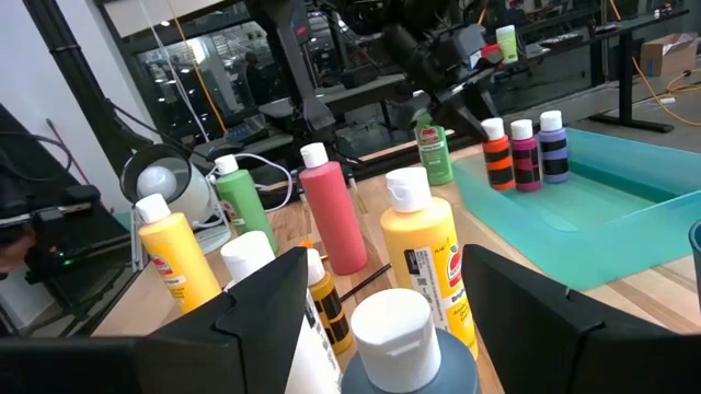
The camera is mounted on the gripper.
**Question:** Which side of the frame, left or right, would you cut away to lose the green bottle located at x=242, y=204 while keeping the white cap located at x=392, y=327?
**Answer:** left

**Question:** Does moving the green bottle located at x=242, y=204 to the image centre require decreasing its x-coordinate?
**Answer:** no

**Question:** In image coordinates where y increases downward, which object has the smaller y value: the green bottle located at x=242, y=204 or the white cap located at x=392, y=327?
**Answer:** the green bottle

